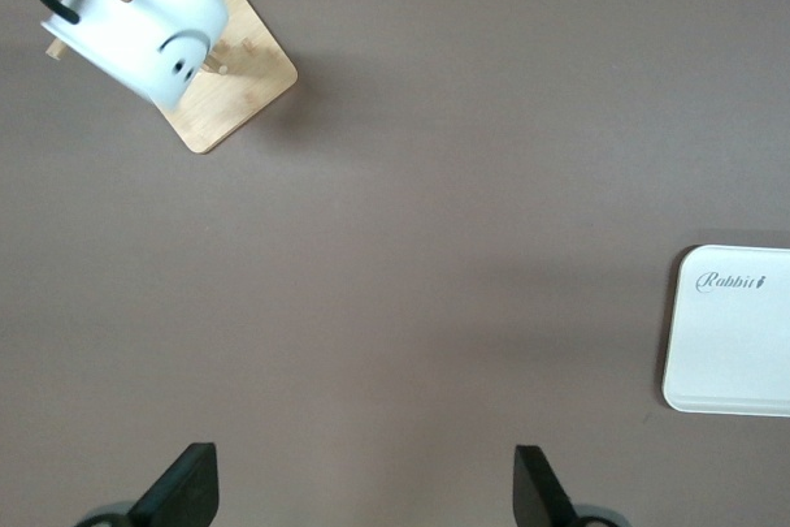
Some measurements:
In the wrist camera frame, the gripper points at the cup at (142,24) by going up.
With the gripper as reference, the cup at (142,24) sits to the left.
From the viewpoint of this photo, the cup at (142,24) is 13 inches away.
